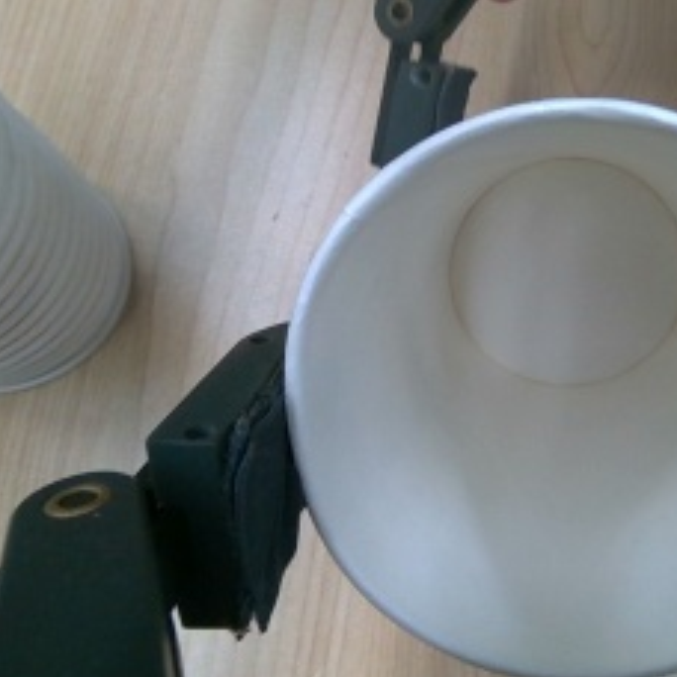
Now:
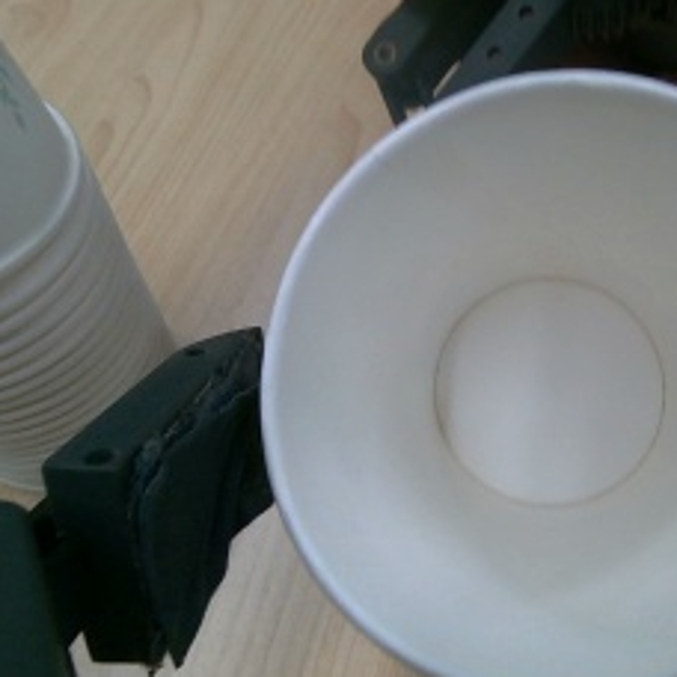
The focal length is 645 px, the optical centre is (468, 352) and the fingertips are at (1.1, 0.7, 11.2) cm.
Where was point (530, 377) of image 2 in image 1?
[551, 271]
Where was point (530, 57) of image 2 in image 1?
out of view
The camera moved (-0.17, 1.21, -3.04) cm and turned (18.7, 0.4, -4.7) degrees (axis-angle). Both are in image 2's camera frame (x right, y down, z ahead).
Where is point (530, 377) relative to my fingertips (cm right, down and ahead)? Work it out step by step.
Match in image 1: (551, 271)
Lens distortion: small
Corrected for the turn = (551, 271) rotated by (-18.7, -0.4, 4.7) degrees = (545, 491)
Parallax in y = 491 − 377 = 114 px
Pixels from centre = 491 − 352 = 139 px
Depth = (focal length × move down − pixels from centre × move ahead) / parallax = (645 × 1.21 − 139 × (-3.04)) / 114 = (780.45 − (-422.56)) / 114 = 1203.01 / 114 = 10.6 cm
Right of the camera = (x − centre x) × depth / focal length = (530 − 468) × 10.6 / 645 = 1.0 cm
Down from the camera = (y − centre y) × depth / focal length = (377 − 352) × 10.6 / 645 = 0.4 cm
From the fingertips = (right, down, depth) − fingertips = (1.0, 0.4, 10.6) − (1.1, 0.7, 11.2) = (-0.1, -0.3, -0.6) cm
If I closed now, would that point be between the fingertips? yes
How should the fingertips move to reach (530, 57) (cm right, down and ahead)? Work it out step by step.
Match in image 1: out of view, so can't triangulate
Depth by eye ≈ 12.8 cm
Right of the camera = (x − centre x) × depth / focal length = (530 − 468) × 12.8 / 645 = 1.2 cm
Down from the camera = (y − centre y) × depth / focal length = (57 − 352) × 12.8 / 645 = -5.9 cm
From the fingertips = (right, down, depth) − fingertips = (1.2, -5.9, 12.8) − (1.1, 0.7, 11.2) = (0.1, -6.6, 1.6) cm
If I closed now, would that point be between the fingertips? no
